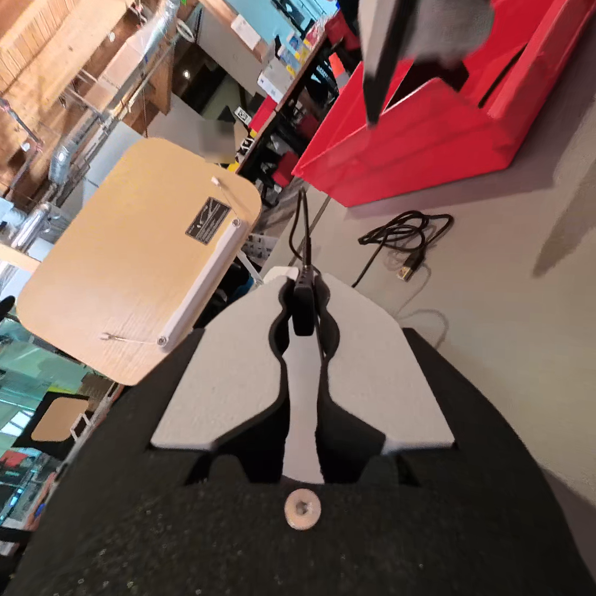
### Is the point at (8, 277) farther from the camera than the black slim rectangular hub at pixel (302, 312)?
Yes

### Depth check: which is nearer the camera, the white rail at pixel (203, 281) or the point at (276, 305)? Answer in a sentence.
The closer one is the point at (276, 305).

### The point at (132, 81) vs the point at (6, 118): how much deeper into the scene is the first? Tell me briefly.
Close to 813 mm.

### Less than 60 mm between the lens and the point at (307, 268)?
No

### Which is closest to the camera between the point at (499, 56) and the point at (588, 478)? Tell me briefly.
The point at (588, 478), by the look of it.

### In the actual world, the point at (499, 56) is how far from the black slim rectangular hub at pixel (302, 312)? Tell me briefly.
Somewhere around 436 mm.

